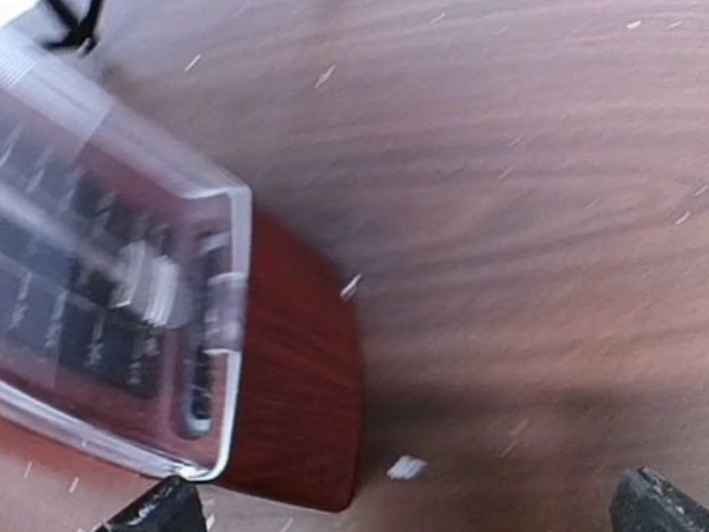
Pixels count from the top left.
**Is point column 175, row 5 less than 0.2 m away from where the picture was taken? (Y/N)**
N

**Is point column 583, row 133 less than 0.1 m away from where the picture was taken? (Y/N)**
N

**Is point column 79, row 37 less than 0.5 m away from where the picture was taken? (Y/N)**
Y

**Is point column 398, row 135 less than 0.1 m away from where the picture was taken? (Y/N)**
N

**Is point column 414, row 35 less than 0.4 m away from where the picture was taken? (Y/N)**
Y

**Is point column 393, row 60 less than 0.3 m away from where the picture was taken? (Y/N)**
Y

